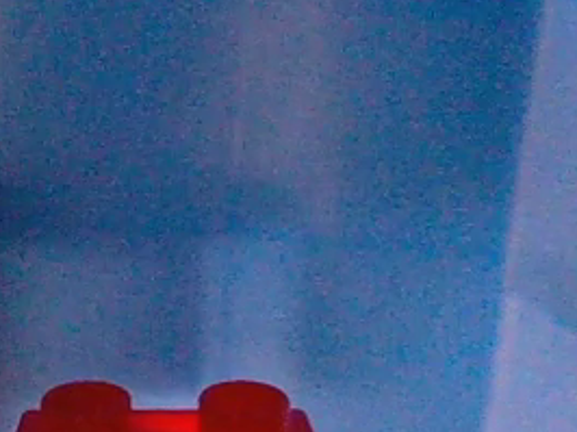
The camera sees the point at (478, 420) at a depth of 0.139 m.
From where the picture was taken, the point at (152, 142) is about 0.120 m away.
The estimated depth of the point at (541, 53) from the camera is 0.127 m.
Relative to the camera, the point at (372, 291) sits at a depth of 0.131 m.
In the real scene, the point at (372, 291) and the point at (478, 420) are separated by 0.028 m, point to point.
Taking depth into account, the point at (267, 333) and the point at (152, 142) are 0.034 m apart.
